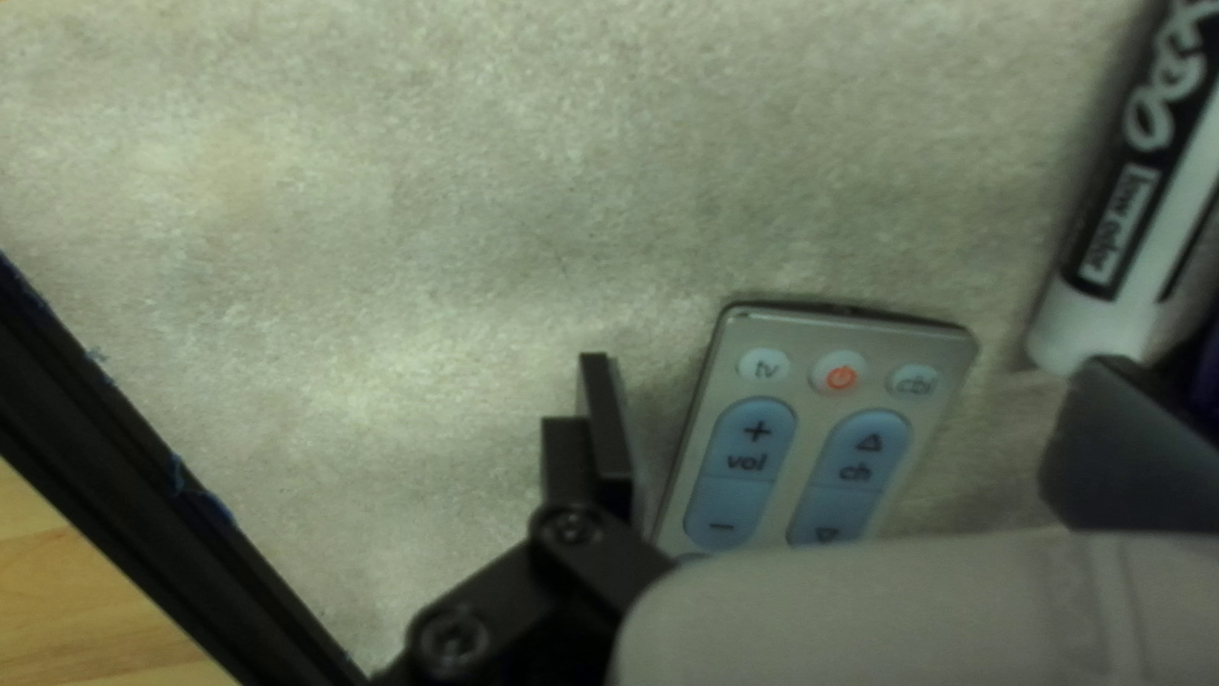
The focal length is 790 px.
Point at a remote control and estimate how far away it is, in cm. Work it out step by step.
Pixel: (826, 433)
Edges: (691, 405), (911, 469)
Apparent span = √((911 − 691)² + (469 − 405)²) = 229 px
Physical span ≈ 4.8 cm
Distance = focal length × physical span / apparent span = 790 × 4.8 / 229 = 16.6 cm
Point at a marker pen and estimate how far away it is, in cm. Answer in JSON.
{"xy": [1144, 165], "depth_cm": 12.7}
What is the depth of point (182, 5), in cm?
13.0
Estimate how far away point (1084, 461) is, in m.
0.143
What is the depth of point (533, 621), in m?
0.099
